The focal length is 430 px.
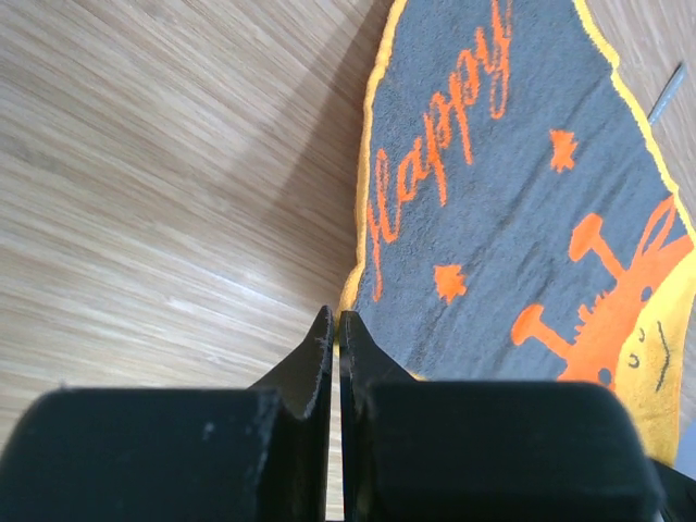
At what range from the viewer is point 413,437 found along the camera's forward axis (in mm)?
32

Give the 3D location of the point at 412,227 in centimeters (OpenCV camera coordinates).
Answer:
(3.7, -2.1, 24.9)

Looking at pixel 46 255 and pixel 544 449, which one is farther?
pixel 46 255

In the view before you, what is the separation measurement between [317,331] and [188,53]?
0.124 metres

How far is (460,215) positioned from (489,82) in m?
0.078

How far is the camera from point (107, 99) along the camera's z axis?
0.158 metres

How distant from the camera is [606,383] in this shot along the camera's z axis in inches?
17.47

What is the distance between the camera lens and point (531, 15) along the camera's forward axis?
23.8 cm

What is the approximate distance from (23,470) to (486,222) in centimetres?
27.5

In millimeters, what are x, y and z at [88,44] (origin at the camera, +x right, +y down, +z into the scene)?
(-92, -78, 149)

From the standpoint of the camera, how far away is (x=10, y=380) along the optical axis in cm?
17.6

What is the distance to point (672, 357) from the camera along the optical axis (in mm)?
502

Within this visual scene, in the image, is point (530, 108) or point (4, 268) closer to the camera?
point (4, 268)

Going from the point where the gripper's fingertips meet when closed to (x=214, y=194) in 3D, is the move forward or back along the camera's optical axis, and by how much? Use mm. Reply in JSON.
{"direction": "forward", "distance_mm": 40}

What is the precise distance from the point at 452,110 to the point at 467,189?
0.049 meters

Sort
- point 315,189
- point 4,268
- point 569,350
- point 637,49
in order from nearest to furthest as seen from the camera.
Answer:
point 4,268, point 315,189, point 637,49, point 569,350

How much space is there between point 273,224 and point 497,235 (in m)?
0.157

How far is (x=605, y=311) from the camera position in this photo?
39.4cm

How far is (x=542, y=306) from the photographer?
13.42 inches

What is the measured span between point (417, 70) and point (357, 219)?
81mm

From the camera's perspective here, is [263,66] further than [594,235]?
No

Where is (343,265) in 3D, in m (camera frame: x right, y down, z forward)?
(-0.003, 0.001, 0.237)

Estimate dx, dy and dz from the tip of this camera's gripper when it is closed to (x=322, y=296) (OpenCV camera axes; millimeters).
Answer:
(-11, 0, 89)

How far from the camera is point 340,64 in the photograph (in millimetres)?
196

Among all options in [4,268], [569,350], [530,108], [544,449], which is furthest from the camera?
[569,350]

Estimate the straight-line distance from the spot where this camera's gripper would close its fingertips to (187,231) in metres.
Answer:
0.086

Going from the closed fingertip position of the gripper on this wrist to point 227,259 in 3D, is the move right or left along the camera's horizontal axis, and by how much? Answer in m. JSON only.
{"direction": "left", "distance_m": 0.054}
